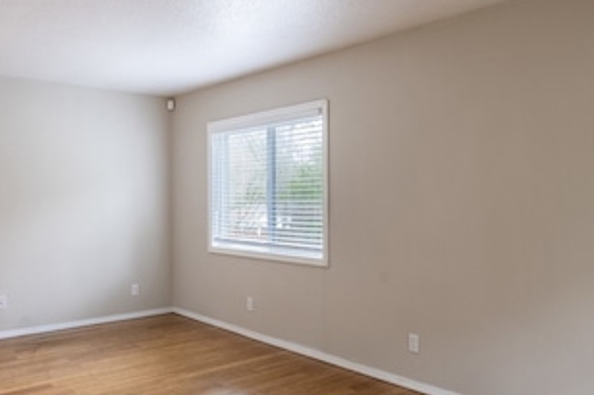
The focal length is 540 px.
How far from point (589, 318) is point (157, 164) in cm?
454

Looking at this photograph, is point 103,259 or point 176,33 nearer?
point 176,33

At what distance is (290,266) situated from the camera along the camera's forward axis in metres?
4.84

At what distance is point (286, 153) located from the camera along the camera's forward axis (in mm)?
4968

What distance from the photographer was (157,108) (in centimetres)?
613

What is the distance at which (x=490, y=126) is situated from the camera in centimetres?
351

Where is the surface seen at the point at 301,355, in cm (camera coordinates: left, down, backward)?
(-2, 135, -468)

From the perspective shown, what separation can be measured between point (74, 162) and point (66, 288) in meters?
1.30

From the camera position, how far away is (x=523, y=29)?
11.0 ft

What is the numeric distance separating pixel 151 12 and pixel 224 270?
292cm

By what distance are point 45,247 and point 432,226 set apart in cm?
377

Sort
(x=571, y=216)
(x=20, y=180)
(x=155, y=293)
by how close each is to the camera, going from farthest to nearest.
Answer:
(x=155, y=293) > (x=20, y=180) > (x=571, y=216)

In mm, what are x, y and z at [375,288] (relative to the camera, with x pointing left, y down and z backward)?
(-570, 681, -4169)

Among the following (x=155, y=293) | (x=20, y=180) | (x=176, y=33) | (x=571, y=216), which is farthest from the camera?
(x=155, y=293)

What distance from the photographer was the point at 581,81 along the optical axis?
3137mm

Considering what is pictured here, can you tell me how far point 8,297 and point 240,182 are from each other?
8.24 feet

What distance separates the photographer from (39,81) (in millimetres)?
5207

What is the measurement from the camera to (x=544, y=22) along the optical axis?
326 cm

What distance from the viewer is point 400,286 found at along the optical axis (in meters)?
4.01

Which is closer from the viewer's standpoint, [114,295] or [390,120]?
[390,120]

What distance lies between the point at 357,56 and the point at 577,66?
5.29ft

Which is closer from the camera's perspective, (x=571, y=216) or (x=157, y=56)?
(x=571, y=216)

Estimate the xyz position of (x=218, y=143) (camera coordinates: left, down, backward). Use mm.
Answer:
(857, -584, -5688)
